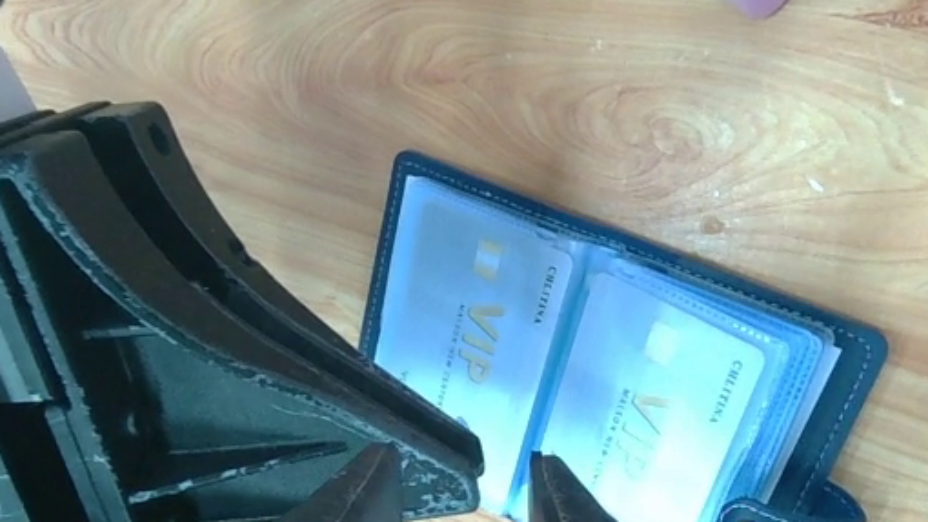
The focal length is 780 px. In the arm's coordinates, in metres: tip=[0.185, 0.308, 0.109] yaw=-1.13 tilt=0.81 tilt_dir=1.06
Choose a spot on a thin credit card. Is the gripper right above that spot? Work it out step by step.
Thin credit card: pixel (652, 393)
Where the gripper would land: (633, 370)
Gap right in the picture ≈ 0.006 m
Gap up in the picture ≈ -0.006 m
Picture right, in the arm's axes = (cos(yaw), sin(yaw)) = (cos(-1.13), sin(-1.13)) = (0.427, -0.904)
Picture up, in the arm's axes = (-sin(yaw), cos(yaw)) = (0.904, 0.427)
Move = gap right × picture right + gap up × picture up = 0.006 × (0.427, -0.904) + (-0.006) × (0.904, 0.427) = (-0.003, -0.008) m
Goal = tip + move = (0.185, 0.308) + (-0.003, -0.008) = (0.182, 0.300) m
Length of the move = √((-0.003)² + (-0.008)²) = 0.009 m
Lined up (within 0.02 m)? 0.009 < 0.02, so yes
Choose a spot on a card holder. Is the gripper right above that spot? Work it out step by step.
Card holder: pixel (610, 355)
Where the gripper would land: (633, 370)
Gap right in the picture ≈ -0.007 m
Gap up in the picture ≈ 0.003 m
Picture right, in the arm's axes = (cos(yaw), sin(yaw)) = (cos(-1.13), sin(-1.13)) = (0.427, -0.904)
Picture up, in the arm's axes = (-sin(yaw), cos(yaw)) = (0.904, 0.427)
Move = gap right × picture right + gap up × picture up = -0.007 × (0.427, -0.904) + 0.003 × (0.904, 0.427) = (0.000, 0.008) m
Goal = tip + move = (0.185, 0.308) + (0.000, 0.008) = (0.185, 0.316) m
Length of the move = √(0.000² + 0.008²) = 0.008 m
Lined up (within 0.02 m)? 0.008 < 0.02, so yes
